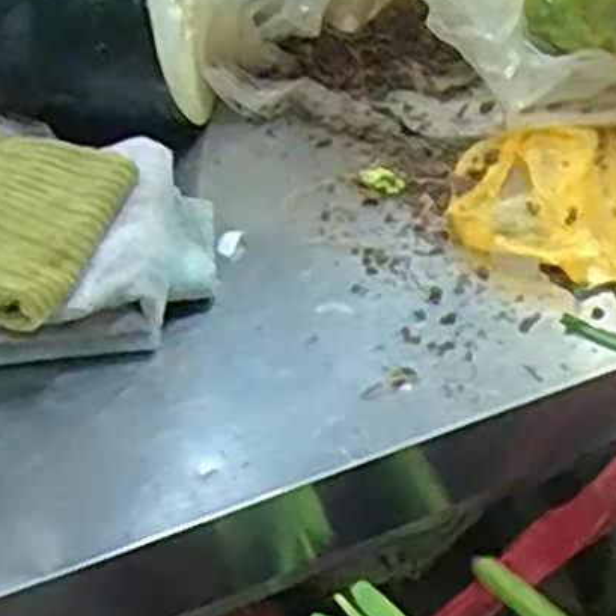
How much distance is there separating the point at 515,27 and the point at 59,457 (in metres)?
0.375

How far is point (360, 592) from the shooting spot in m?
0.448

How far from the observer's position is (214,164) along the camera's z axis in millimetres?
632

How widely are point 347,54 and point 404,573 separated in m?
0.356

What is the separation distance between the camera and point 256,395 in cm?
47.8

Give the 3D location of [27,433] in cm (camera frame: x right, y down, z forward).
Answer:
(-12.7, 5.6, 46.9)

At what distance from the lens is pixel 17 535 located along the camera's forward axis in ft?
1.382

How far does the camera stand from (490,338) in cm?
50.8

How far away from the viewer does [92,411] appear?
472 millimetres

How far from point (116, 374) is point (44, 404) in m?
0.036

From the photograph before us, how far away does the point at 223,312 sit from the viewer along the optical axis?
0.518 meters

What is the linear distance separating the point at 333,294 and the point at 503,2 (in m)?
0.225

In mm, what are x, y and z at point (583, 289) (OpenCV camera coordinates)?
(144, -9, 539)

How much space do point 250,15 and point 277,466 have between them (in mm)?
327

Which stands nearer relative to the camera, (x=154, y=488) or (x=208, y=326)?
(x=154, y=488)

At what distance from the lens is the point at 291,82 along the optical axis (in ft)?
2.273

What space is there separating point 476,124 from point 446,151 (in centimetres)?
3.2

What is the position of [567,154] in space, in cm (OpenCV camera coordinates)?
(15.6, -9.2, 62.0)

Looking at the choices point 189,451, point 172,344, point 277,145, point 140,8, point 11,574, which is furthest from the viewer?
point 277,145

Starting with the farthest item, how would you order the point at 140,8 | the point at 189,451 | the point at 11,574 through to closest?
1. the point at 140,8
2. the point at 189,451
3. the point at 11,574

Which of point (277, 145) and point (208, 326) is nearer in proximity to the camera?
point (208, 326)

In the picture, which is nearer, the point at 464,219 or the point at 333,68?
the point at 464,219

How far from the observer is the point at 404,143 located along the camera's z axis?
645 millimetres
